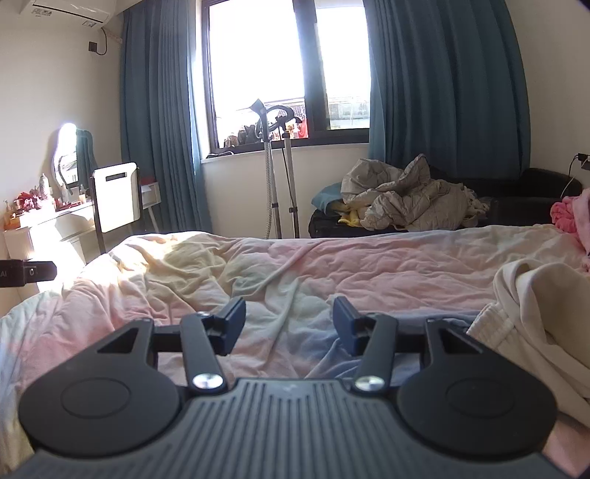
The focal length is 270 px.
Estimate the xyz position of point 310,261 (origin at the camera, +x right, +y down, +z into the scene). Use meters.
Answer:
(0.044, 0.050, 0.572)

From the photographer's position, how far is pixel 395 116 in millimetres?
1476

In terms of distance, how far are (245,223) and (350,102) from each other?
114.4 centimetres

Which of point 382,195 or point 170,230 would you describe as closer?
point 382,195

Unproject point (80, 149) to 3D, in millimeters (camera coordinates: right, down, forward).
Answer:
(-1426, -601, 1414)

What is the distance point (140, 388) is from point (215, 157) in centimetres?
197.6

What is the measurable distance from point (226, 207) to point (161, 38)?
1479 millimetres

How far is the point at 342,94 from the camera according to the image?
1717 millimetres

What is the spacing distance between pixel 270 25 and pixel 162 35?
2.786 feet

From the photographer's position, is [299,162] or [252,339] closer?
[252,339]

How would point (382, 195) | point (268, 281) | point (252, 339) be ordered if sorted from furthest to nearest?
point (382, 195), point (268, 281), point (252, 339)

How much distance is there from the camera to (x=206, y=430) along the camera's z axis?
4.1 centimetres

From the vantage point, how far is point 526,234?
53.9cm

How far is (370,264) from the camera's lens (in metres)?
0.546

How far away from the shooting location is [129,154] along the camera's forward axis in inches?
73.78

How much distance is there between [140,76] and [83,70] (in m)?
0.500

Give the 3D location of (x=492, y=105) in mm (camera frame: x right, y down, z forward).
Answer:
(1359, -885, 1313)

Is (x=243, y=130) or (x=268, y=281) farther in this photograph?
(x=243, y=130)

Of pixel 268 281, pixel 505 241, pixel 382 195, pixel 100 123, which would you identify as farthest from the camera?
pixel 100 123

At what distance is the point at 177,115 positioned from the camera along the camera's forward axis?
1.713m

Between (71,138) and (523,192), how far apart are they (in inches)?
120.58

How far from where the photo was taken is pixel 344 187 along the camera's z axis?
1460 millimetres

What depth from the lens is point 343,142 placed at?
173.7cm
